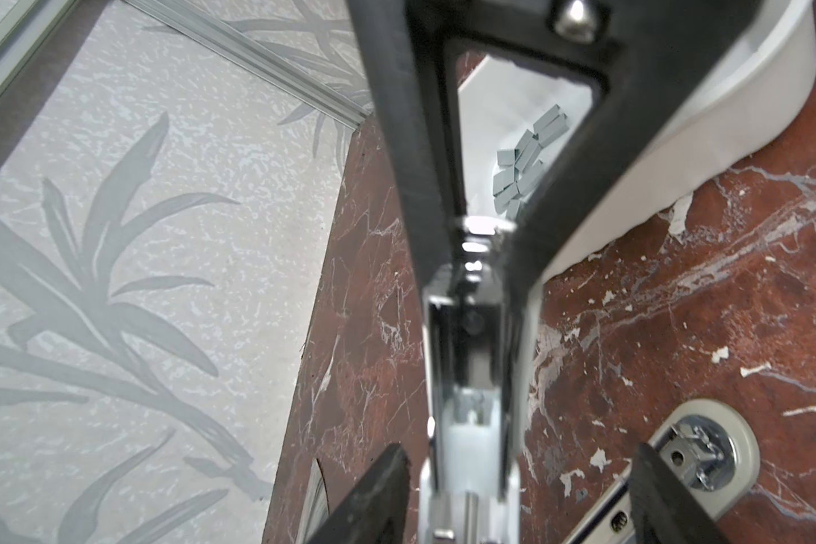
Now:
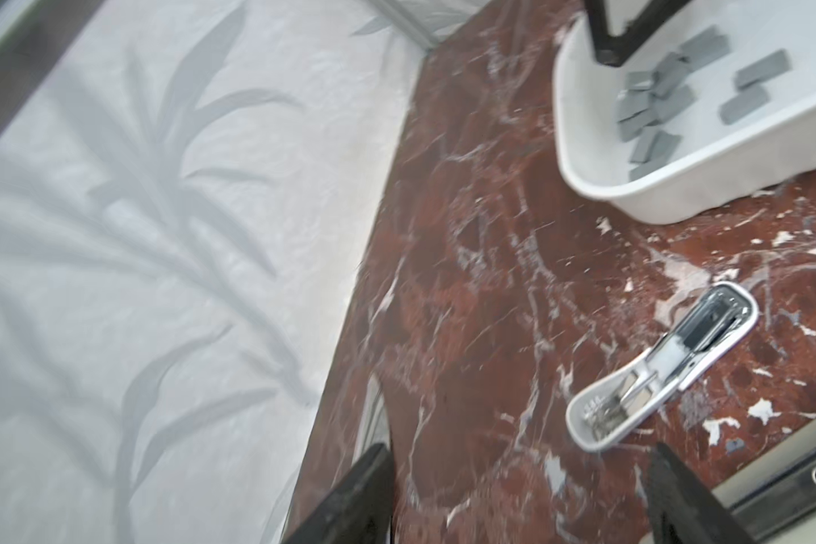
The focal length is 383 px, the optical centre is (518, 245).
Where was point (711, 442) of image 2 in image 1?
[566, 494]
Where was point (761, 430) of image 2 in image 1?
[598, 478]
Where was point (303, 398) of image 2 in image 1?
[256, 491]
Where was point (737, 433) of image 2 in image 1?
[583, 483]
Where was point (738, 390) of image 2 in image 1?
[582, 442]
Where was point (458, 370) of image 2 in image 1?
[382, 447]
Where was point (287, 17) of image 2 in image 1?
[210, 121]
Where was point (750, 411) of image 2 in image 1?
[591, 461]
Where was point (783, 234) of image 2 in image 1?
[608, 294]
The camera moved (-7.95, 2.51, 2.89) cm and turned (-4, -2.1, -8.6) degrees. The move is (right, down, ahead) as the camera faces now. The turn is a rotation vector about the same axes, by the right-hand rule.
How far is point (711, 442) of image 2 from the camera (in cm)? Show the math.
Match in image 1: (566, 494)
Lens distortion: small, but non-square pixels can throw off triangulation
Depth ≈ 18.8 cm
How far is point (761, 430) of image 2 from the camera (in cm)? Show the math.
Match in image 1: (598, 478)
Lens distortion: small, but non-square pixels can throw off triangulation
Depth ≈ 17.7 cm
